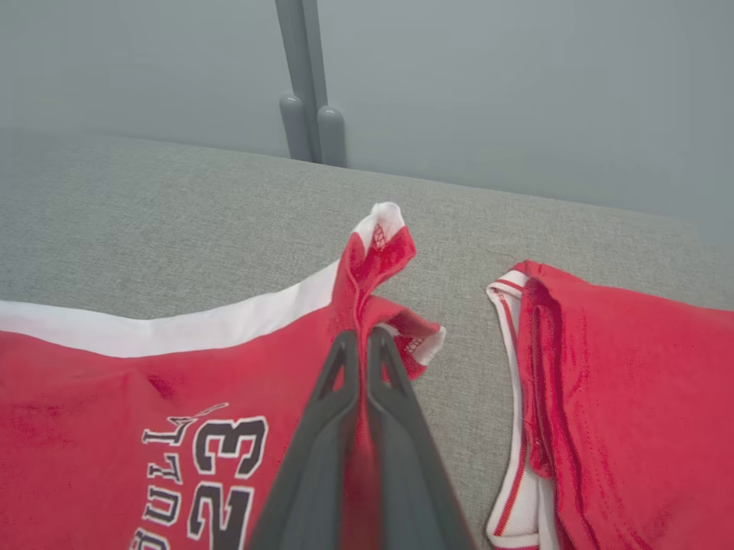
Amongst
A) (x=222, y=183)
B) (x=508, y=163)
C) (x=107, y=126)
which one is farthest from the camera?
(x=107, y=126)

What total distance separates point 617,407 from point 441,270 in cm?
12.5

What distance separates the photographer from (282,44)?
53.1 centimetres

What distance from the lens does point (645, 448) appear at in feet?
0.530

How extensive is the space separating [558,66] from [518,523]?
0.485m

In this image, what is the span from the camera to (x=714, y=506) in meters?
0.147

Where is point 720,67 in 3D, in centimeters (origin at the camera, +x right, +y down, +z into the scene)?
(37.4, -22.0, 40.9)

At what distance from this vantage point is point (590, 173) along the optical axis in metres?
0.553

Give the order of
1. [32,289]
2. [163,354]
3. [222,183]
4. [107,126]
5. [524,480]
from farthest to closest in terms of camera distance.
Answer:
[107,126], [222,183], [32,289], [163,354], [524,480]

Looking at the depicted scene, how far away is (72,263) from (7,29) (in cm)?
66.7

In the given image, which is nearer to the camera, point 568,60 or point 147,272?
point 147,272

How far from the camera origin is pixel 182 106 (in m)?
0.661

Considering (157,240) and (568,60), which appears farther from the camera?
(568,60)

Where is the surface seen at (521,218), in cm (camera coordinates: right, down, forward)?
(11.5, -4.2, 29.0)

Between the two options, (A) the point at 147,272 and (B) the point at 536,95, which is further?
(B) the point at 536,95

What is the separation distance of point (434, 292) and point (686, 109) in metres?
0.438

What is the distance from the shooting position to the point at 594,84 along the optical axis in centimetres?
46.0

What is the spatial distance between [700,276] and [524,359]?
6.03 inches

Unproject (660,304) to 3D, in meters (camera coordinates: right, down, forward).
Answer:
(0.162, 0.016, 0.210)

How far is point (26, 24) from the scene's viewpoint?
0.594 meters

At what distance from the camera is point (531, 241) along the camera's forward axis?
274mm

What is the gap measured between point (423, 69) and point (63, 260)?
17.80 inches

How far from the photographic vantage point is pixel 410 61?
49.9cm
